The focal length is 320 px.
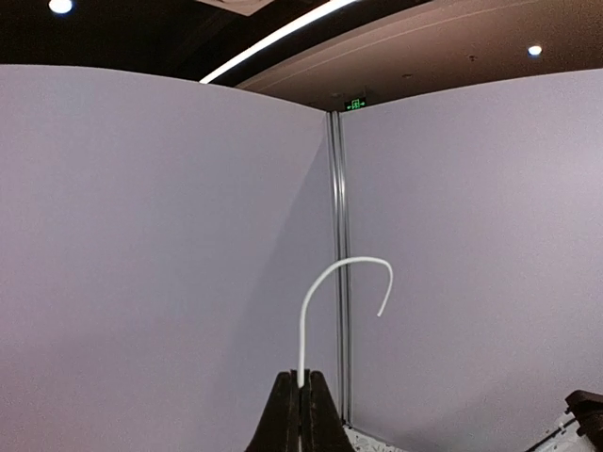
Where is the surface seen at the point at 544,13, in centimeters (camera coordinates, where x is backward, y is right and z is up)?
(-155.5, 183.6, 155.7)

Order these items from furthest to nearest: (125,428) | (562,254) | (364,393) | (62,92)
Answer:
1. (364,393)
2. (562,254)
3. (125,428)
4. (62,92)

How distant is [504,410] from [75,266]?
0.934m

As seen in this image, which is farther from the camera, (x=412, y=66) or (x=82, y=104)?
(x=412, y=66)

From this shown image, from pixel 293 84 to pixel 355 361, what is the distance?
3.074 m

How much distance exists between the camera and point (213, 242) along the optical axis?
2.012 feet

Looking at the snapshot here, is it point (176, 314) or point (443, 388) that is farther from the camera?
point (443, 388)

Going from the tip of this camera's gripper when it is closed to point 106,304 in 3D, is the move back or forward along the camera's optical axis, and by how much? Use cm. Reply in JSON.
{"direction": "forward", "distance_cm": 36.8}

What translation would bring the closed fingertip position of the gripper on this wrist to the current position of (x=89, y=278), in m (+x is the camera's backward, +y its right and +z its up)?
(-0.348, -0.341, -0.040)

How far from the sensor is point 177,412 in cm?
53.7

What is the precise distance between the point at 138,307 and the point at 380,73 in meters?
3.167

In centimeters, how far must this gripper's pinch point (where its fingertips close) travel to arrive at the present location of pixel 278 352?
68.9

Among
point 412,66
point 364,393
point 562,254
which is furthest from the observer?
point 412,66

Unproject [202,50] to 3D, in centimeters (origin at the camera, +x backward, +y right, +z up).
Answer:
(-325.3, -112.0, 198.9)

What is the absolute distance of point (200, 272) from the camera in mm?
592

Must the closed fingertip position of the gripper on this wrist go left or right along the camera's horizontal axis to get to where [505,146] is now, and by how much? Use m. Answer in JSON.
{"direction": "right", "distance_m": 0.431}

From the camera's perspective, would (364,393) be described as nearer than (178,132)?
No

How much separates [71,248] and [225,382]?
1.371 ft

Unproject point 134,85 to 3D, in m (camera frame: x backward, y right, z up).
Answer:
(-0.485, -0.292, 0.243)

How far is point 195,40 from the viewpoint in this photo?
2.771m

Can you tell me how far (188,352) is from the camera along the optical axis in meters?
0.566

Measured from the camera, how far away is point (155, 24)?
247.8 cm

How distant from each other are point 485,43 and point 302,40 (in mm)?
1684

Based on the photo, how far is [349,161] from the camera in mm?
855

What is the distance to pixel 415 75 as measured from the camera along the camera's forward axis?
2.925 m

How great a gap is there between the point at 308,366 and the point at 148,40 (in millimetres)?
3362

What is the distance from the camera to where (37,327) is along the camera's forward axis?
1.220 ft
